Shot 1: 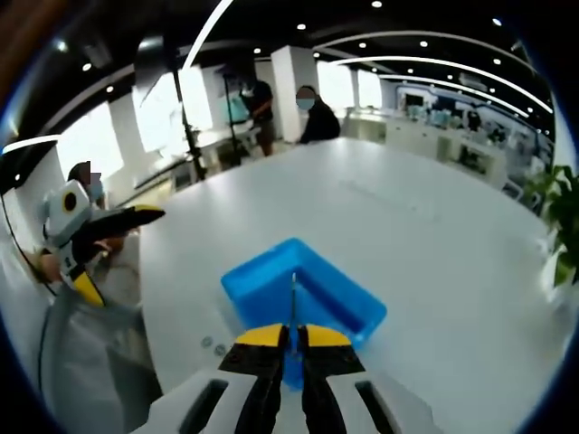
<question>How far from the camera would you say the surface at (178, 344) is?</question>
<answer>201 millimetres.</answer>
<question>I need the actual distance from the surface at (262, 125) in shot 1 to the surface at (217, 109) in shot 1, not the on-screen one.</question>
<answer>1954 millimetres.</answer>
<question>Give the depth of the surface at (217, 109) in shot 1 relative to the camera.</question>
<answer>3191 millimetres.</answer>
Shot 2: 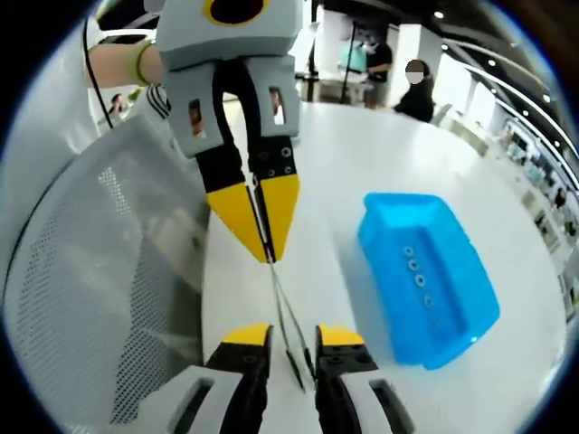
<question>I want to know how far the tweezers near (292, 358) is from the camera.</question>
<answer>132 millimetres.</answer>
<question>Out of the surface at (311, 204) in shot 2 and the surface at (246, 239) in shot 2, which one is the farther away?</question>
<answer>The surface at (311, 204) in shot 2.</answer>
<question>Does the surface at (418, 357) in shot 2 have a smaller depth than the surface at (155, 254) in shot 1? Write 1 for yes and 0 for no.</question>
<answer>1</answer>
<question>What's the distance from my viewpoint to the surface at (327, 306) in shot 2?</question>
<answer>161 millimetres.</answer>
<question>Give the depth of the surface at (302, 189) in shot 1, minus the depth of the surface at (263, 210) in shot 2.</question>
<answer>416 millimetres.</answer>
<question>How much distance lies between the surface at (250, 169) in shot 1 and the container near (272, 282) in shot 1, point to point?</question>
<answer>567 millimetres.</answer>
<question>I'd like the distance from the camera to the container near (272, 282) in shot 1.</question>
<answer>277 millimetres.</answer>
